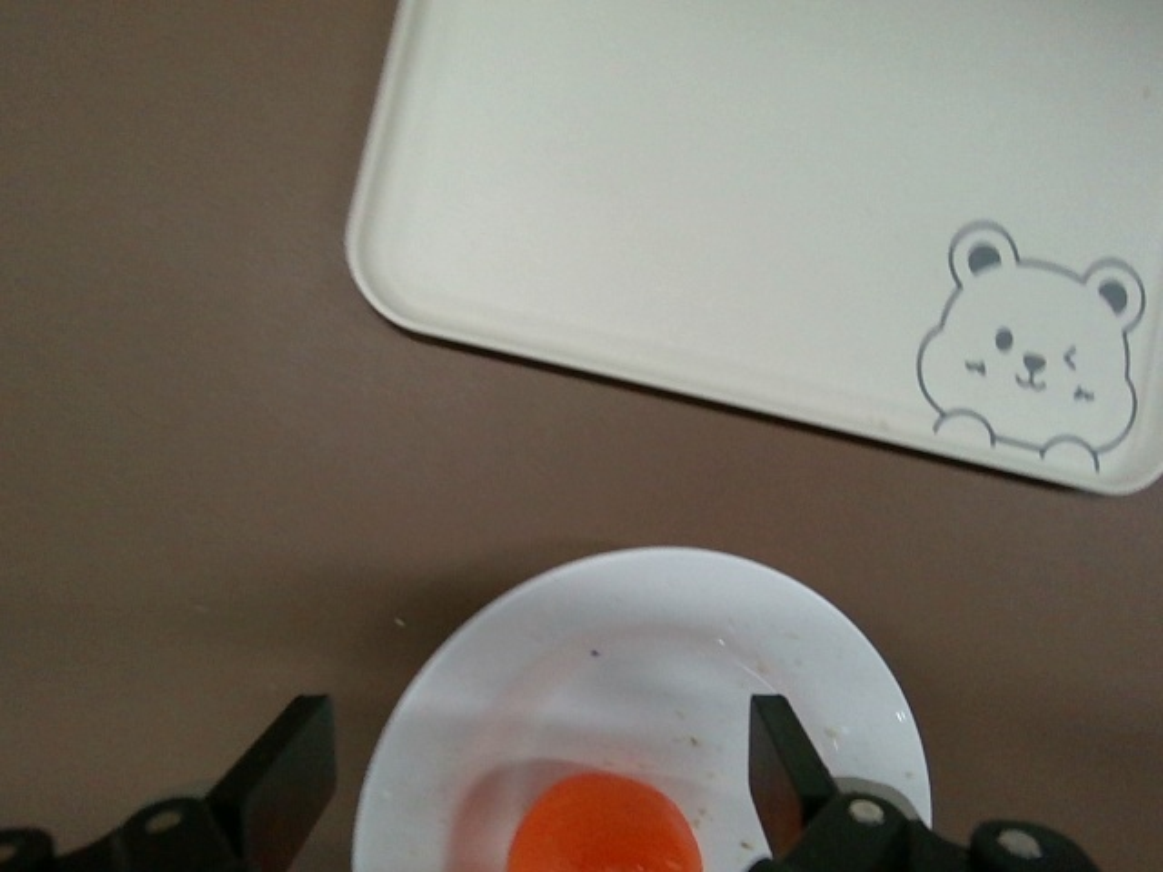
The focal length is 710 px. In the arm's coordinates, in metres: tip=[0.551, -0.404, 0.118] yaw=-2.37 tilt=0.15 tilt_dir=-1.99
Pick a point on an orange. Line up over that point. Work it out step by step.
Orange: at (558, 836)
Going straight down, the gripper lands at: (523, 603)
Gap right in the picture ≈ 0.010 m
Gap up in the picture ≈ -0.087 m
Picture right, in the arm's axes = (cos(yaw), sin(yaw)) = (cos(-2.37), sin(-2.37)) = (-0.717, -0.697)
Picture up, in the arm's axes = (-sin(yaw), cos(yaw)) = (0.697, -0.717)
Move = gap right × picture right + gap up × picture up = 0.010 × (-0.717, -0.697) + (-0.087) × (0.697, -0.717) = (-0.068, 0.055) m
New position = tip + move = (0.551, -0.404) + (-0.068, 0.055) = (0.483, -0.349) m
Distance to move = √((-0.068)² + 0.055²) = 0.087 m
Lined up already (within 0.02 m)? 0.087 ≥ 0.02, so no
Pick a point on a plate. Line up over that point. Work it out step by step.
Plate: at (624, 662)
Going straight down, the gripper lands at: (523, 603)
Gap right in the picture ≈ 0.041 m
Gap up in the picture ≈ -0.033 m
Picture right, in the arm's axes = (cos(yaw), sin(yaw)) = (cos(-2.37), sin(-2.37)) = (-0.717, -0.697)
Picture up, in the arm's axes = (-sin(yaw), cos(yaw)) = (0.697, -0.717)
Move = gap right × picture right + gap up × picture up = 0.041 × (-0.717, -0.697) + (-0.033) × (0.697, -0.717) = (-0.052, -0.005) m
New position = tip + move = (0.551, -0.404) + (-0.052, -0.005) = (0.499, -0.409) m
Distance to move = √((-0.052)² + (-0.005)²) = 0.052 m
Lined up already (within 0.02 m)? 0.052 ≥ 0.02, so no
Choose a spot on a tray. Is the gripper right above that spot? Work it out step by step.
Tray: at (869, 218)
Going straight down, the gripper lands at: (523, 603)
Gap right in the picture ≈ 0.156 m
Gap up in the picture ≈ 0.154 m
Picture right, in the arm's axes = (cos(yaw), sin(yaw)) = (cos(-2.37), sin(-2.37)) = (-0.717, -0.697)
Picture up, in the arm's axes = (-sin(yaw), cos(yaw)) = (0.697, -0.717)
Move = gap right × picture right + gap up × picture up = 0.156 × (-0.717, -0.697) + 0.154 × (0.697, -0.717) = (-0.005, -0.219) m
New position = tip + move = (0.551, -0.404) + (-0.005, -0.219) = (0.546, -0.623) m
Distance to move = √((-0.005)² + (-0.219)²) = 0.219 m
Lined up (within 0.02 m)? 0.219 ≥ 0.02, so no
